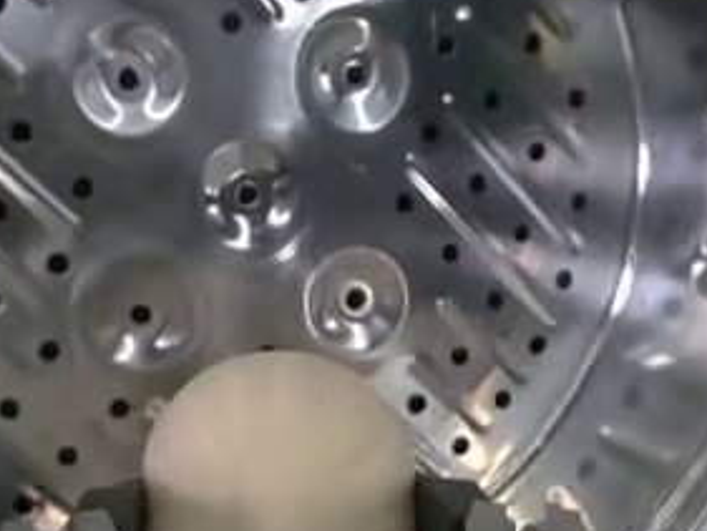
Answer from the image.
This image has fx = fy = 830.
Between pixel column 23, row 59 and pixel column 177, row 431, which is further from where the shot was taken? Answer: Pixel column 23, row 59.
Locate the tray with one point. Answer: column 207, row 169
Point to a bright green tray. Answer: Not in this picture.
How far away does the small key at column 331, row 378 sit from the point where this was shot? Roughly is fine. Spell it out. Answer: Not in this picture.
